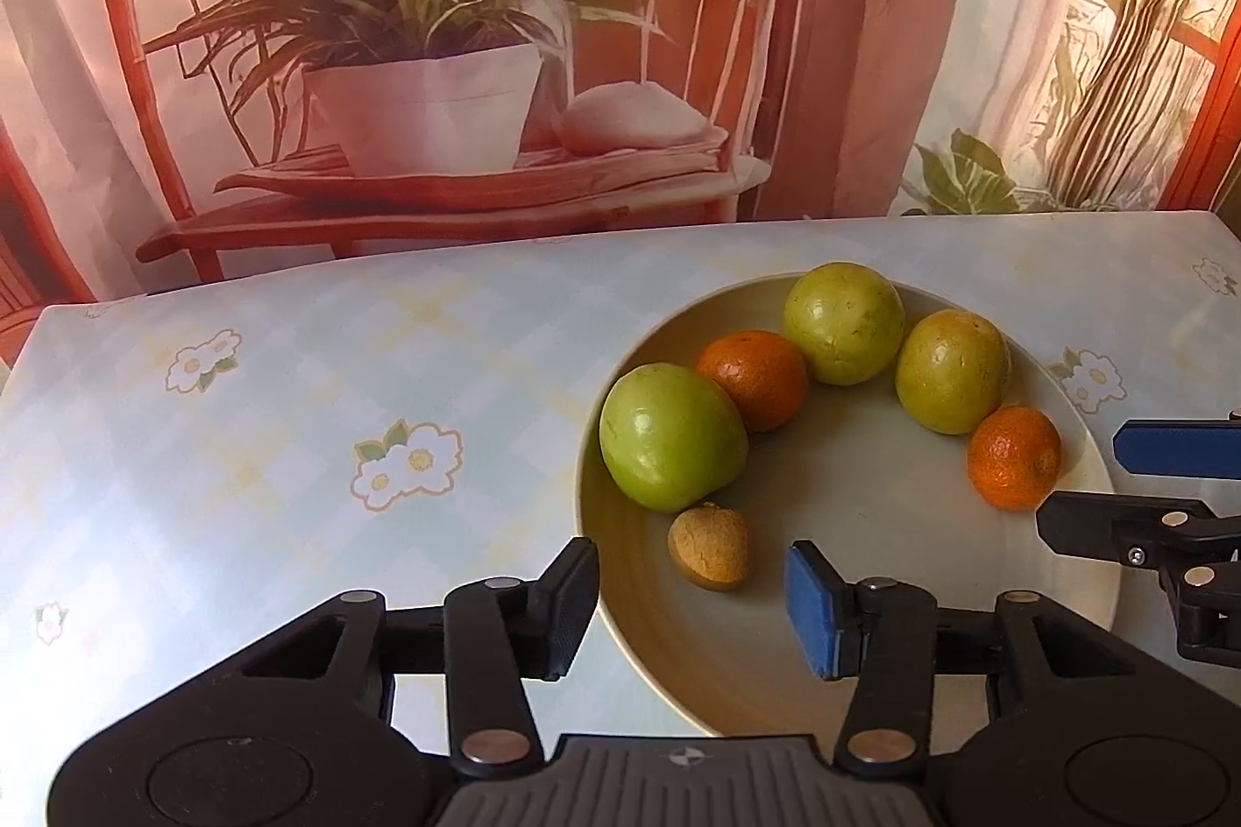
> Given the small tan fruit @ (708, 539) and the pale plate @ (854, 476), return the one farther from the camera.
pale plate
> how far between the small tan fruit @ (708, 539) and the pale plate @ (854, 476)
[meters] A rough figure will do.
0.07
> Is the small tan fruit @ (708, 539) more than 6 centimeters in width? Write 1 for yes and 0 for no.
0
